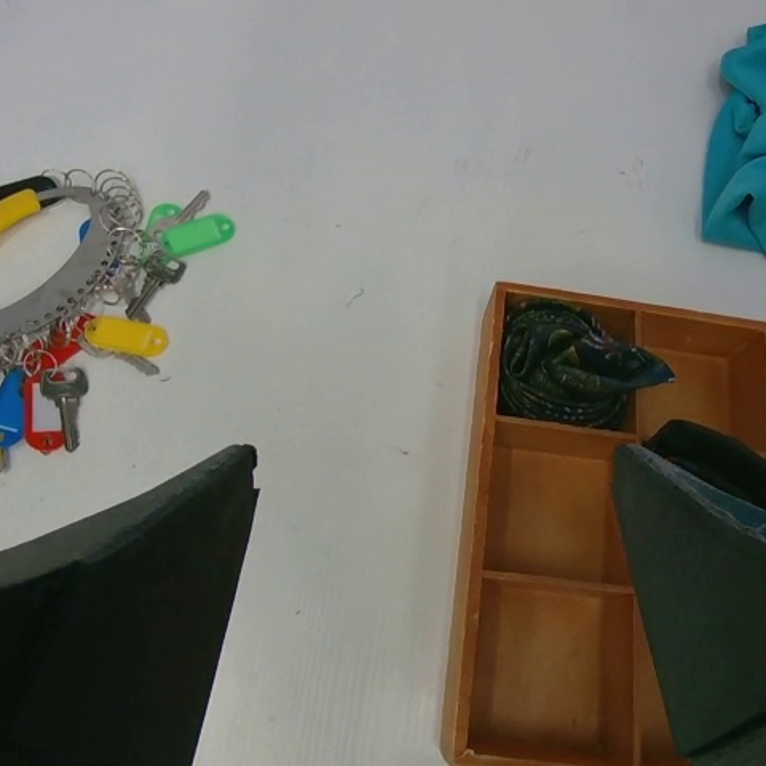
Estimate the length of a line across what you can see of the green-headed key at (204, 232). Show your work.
True size ≈ 4.8 cm
Edges: (163, 246), (233, 223)
Apparent size = √((233 - 163)² + (246 - 223)²) = 74 px
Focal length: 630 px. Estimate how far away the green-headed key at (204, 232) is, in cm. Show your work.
Distance = focal length × true size / apparent size = 630 × 4.8 / 74 = 40.9 cm
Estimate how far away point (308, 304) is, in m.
0.411
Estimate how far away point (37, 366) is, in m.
0.369
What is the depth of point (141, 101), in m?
0.455
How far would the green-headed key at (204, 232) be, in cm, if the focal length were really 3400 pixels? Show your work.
Distance = focal length × true size / apparent size = 3400 × 4.8 / 74 = 220.5 cm
